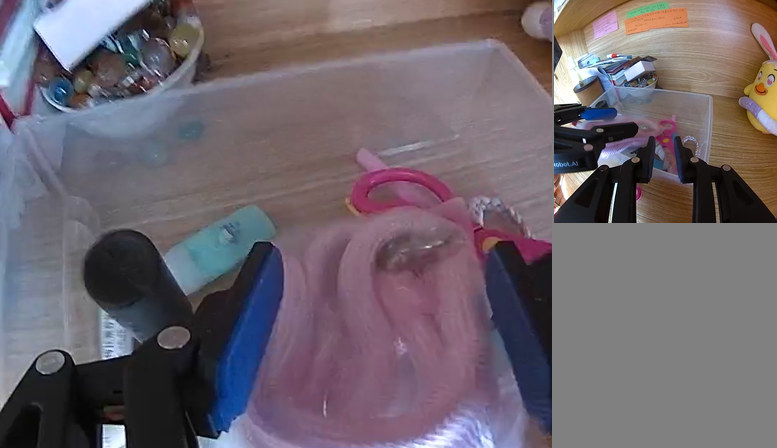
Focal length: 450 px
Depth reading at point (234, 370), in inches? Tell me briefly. 3.4 inches or so.
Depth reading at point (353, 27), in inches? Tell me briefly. 13.0 inches or so.
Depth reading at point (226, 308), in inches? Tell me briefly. 3.9 inches or so.
